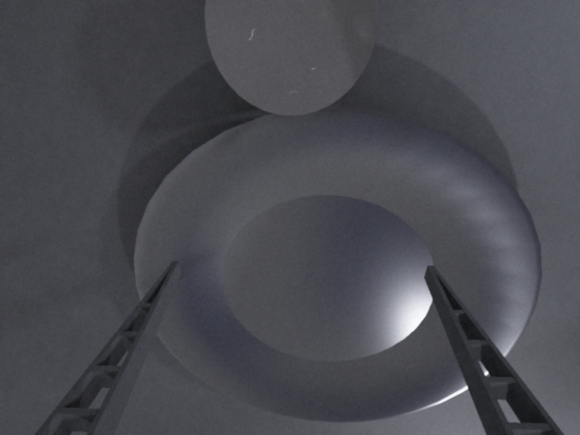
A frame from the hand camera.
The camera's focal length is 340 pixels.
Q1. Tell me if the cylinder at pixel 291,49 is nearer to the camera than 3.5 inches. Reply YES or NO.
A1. NO

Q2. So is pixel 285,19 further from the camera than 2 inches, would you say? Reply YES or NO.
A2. YES

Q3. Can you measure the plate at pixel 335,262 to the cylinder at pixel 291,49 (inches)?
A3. My estimate is 5.3 inches.

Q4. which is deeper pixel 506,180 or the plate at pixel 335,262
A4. I think the plate at pixel 335,262.

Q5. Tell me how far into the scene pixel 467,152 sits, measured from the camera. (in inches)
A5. Close to 6.3 inches.

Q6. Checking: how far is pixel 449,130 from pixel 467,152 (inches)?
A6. That's roughly 0.8 inches.

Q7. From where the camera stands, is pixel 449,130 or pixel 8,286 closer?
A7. It looks like pixel 449,130 is nearer.

